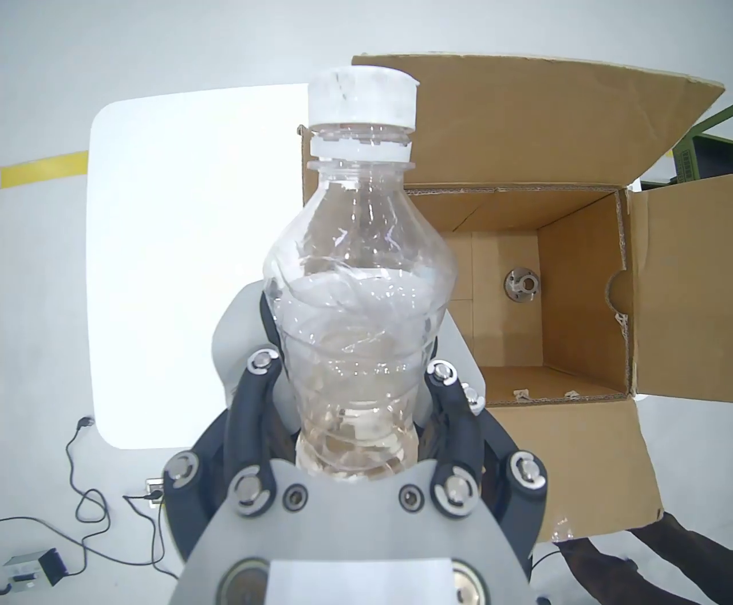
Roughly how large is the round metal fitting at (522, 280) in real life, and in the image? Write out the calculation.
Real span ≈ 5.8 cm
Endpoints: (522, 267), (522, 302)
Span in pixels = 302 - 267 = 35 px
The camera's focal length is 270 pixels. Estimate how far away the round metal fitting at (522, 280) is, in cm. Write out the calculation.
Distance = focal length × real span / span in pixels = 270 × 5.8 / 35 = 44.7 cm
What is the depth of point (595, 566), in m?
0.806
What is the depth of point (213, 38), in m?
1.057
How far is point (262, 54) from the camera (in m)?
1.062
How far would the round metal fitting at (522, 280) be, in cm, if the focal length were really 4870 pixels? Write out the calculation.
Distance = focal length × real span / span in pixels = 4870 × 5.8 / 35 = 807.0 cm
